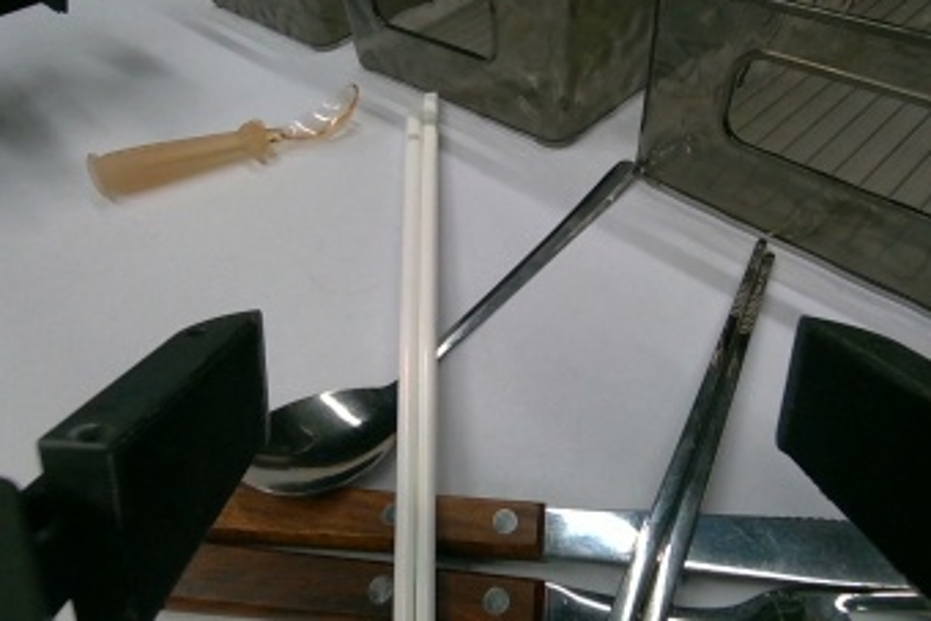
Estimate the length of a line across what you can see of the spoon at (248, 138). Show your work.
Physical size ≈ 12.0 cm
Edges: (94, 179), (350, 111)
Apparent size = √((350 − 94)² + (179 − 111)²) = 265 px
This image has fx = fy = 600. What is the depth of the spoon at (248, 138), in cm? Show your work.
Depth = focal length × physical size ÷ apparent size = 600 × 12.0 ÷ 265 = 27.2 cm
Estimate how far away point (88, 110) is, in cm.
34.8
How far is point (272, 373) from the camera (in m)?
0.193
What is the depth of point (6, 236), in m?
0.269
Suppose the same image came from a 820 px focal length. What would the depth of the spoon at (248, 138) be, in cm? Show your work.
Depth = focal length × physical size ÷ apparent size = 820 × 12.0 ÷ 265 = 37.1 cm
